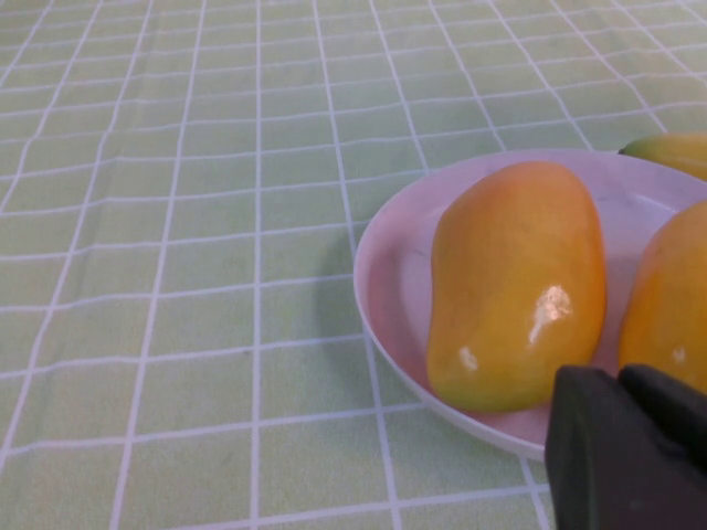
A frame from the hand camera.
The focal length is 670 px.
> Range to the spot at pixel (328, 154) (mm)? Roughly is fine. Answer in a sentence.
The spot at pixel (328, 154) sits 404mm from the camera.
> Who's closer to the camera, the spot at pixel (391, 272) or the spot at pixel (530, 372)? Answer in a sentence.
In this photo, of the spot at pixel (391, 272) and the spot at pixel (530, 372), the one closer to the camera is the spot at pixel (530, 372).
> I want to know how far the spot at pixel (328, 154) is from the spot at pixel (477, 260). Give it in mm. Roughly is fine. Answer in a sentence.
The distance from the spot at pixel (328, 154) to the spot at pixel (477, 260) is 185mm.
